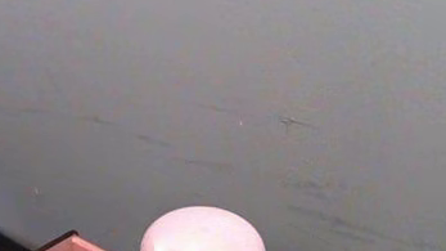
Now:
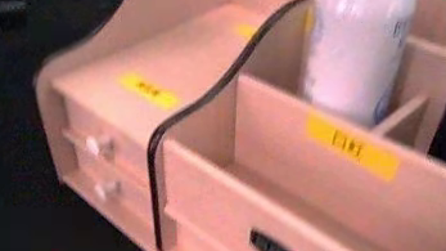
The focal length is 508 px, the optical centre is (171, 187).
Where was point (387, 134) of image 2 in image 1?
out of view
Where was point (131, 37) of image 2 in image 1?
out of view
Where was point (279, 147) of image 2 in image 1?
out of view
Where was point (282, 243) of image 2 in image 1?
out of view
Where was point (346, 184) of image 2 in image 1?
out of view
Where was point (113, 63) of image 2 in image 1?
out of view
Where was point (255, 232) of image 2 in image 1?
out of view
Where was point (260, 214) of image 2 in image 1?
out of view
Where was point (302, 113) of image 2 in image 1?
out of view
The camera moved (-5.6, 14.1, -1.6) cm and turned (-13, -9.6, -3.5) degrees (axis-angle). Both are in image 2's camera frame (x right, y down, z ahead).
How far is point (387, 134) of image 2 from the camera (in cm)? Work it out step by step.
Same point in image 1: out of view, so can't triangulate
Depth by eye ~ 24.7 cm
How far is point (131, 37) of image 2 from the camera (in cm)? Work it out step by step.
Same point in image 1: out of view, so can't triangulate
Depth by eye ~ 35.8 cm
